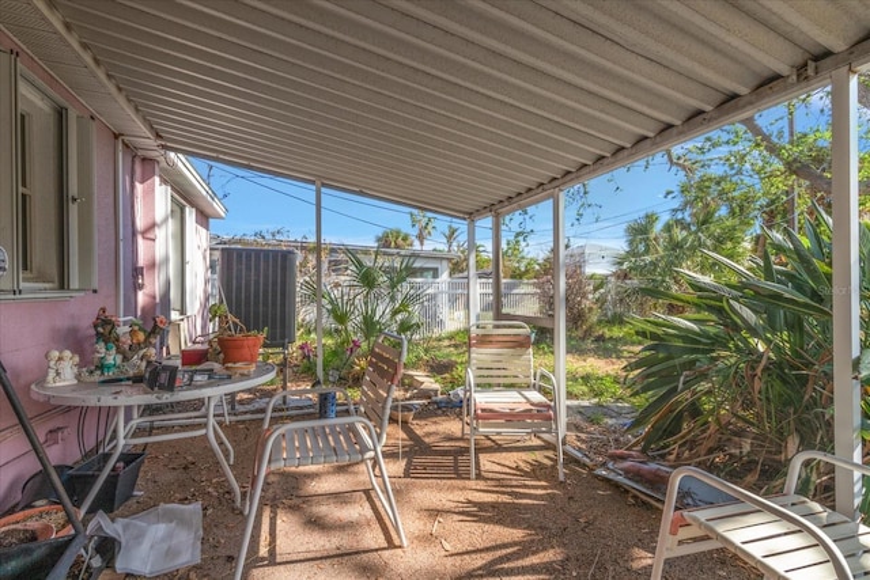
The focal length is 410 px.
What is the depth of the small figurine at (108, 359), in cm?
218.2
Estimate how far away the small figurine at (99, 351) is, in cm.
218.9
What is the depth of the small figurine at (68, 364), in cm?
196.8
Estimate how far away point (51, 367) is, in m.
1.934
